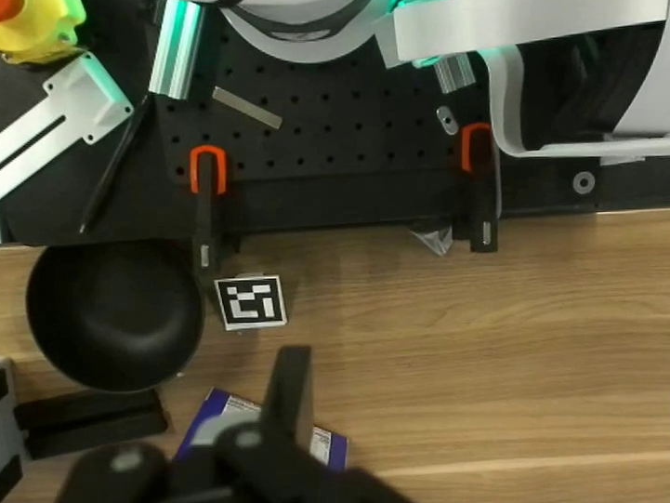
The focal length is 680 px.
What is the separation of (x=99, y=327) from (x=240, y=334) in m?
0.15

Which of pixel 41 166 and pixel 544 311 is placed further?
pixel 544 311

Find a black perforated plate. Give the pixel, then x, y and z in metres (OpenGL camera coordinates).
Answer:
(347, 125), at (0.011, 0.108, -0.586)

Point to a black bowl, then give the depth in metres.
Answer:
(115,321), 0.739 metres

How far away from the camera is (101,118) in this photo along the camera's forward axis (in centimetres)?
59.2

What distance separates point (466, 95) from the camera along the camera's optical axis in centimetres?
57.4

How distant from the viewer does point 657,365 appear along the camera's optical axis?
735 millimetres

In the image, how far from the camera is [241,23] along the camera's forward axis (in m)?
0.55

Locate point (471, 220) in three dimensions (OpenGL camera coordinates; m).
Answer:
(0.116, 0.026, -0.574)

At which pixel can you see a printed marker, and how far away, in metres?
(252,302), 0.722 metres

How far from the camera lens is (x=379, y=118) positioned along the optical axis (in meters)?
0.58

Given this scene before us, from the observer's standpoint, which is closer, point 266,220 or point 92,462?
point 92,462

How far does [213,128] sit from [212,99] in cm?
2.4

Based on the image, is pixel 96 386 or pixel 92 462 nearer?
pixel 92 462

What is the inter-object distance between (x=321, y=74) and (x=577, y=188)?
24.0 centimetres

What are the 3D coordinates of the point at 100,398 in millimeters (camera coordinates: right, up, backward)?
(-256, -161, -755)

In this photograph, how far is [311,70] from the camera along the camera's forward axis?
1.898 ft

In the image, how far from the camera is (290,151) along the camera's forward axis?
1.940 ft

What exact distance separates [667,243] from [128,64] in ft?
1.83

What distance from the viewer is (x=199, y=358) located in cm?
75.9
